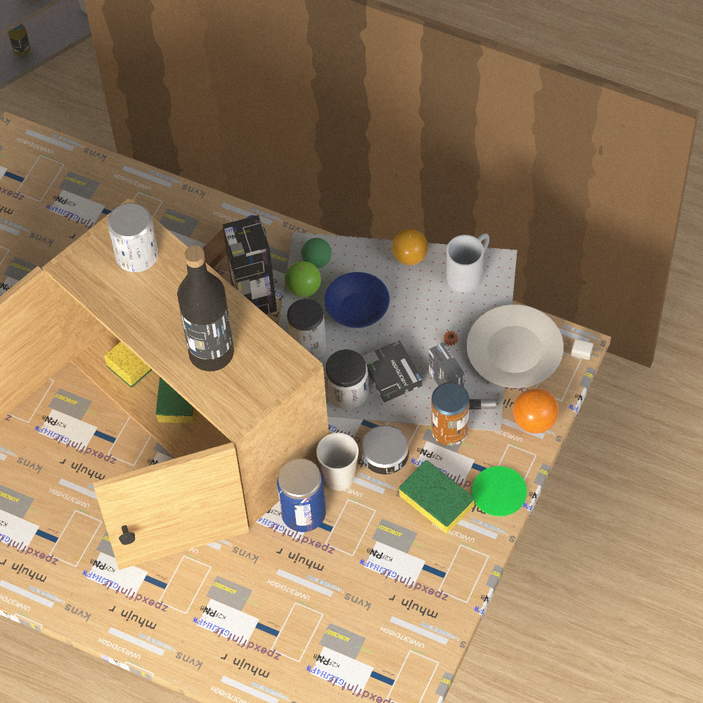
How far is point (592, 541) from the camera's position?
441.8cm

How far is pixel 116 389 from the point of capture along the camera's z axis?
3.88 metres

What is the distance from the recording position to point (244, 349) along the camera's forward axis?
3.56 m

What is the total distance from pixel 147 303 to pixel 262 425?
0.30m

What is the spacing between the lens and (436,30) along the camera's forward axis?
3.96 metres

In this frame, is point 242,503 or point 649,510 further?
point 649,510

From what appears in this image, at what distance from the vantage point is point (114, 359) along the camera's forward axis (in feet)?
12.67

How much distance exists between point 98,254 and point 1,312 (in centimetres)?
19.3

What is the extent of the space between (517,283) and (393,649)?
1193 mm

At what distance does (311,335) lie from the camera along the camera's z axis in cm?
381.9

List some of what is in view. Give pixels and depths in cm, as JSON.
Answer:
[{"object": "sponge", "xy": [436, 496], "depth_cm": 372.3}, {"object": "gear", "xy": [450, 341], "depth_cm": 390.1}]

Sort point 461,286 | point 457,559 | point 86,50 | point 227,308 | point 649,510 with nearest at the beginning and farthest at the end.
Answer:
point 227,308, point 457,559, point 461,286, point 649,510, point 86,50

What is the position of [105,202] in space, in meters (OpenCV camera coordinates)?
(-0.473, -0.285, 4.096)

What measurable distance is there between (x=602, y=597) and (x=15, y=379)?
131.8 centimetres

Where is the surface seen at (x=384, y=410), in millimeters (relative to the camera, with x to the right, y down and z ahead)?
(60, 106, 3848)

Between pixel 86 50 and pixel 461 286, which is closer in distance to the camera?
pixel 461 286

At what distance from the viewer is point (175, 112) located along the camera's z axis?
4610mm

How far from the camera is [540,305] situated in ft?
15.11
